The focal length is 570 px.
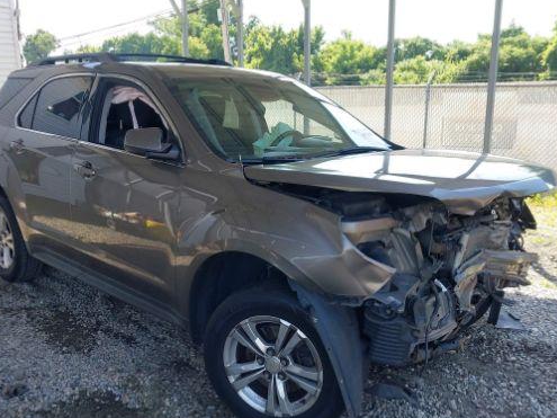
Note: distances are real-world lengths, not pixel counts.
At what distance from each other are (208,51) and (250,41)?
9.52 metres

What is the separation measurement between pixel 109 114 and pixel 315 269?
6.96 feet

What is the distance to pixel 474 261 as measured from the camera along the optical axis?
3.28 m

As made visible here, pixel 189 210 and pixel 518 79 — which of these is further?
pixel 518 79

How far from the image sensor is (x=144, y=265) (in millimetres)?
3654

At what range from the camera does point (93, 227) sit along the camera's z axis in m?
4.01

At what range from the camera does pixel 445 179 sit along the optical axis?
2816 millimetres

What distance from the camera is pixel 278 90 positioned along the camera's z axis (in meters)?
4.51

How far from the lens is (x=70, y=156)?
164 inches

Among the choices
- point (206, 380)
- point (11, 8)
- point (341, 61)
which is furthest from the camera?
point (341, 61)

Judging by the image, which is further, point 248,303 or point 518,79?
point 518,79

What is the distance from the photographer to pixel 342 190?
9.33 ft

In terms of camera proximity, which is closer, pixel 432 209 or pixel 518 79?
pixel 432 209

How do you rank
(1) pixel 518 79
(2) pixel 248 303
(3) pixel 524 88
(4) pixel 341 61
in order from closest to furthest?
(2) pixel 248 303 < (3) pixel 524 88 < (1) pixel 518 79 < (4) pixel 341 61

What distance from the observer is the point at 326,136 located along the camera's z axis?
4181 millimetres

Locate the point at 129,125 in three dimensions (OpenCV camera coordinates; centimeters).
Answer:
(-104, -58, 394)

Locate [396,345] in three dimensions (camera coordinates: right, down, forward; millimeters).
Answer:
(607, 700, 2901)

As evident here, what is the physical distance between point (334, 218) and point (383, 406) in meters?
1.37

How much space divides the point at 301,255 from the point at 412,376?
4.86 ft

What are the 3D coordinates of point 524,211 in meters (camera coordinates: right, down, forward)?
(1.67, 0.02, 3.90)

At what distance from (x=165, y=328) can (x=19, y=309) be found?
1406mm

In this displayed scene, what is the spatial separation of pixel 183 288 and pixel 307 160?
1082mm

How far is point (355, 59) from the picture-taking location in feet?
217
